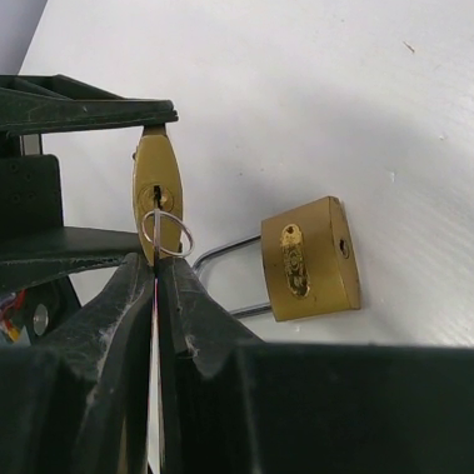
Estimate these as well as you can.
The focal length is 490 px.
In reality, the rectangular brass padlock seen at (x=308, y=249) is 5 cm wide.
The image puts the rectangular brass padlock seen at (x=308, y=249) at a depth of 24 cm.
